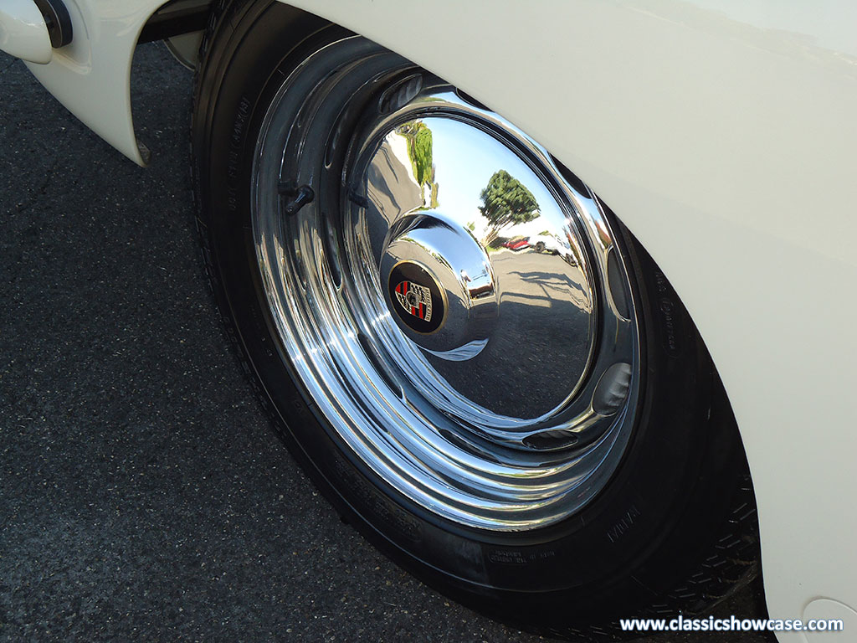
Guess how far the chrome wheel cover is from the lens.
Answer: approx. 88 cm
Tell me how far into the scene pixel <315, 102> sits, measured from the camera.
Answer: approx. 91 cm
Distance from camera: which is greater, pixel <729, 238> or pixel <518, 271>?
Answer: pixel <518, 271>
